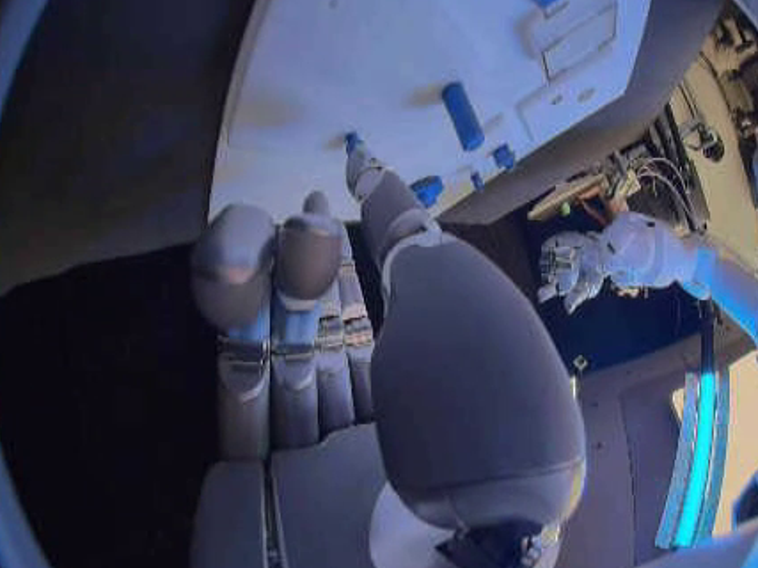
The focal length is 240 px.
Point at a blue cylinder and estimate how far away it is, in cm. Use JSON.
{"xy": [457, 103], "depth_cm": 13.3}
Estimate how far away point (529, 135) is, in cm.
26.3
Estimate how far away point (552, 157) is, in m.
0.391
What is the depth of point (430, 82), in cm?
13.8
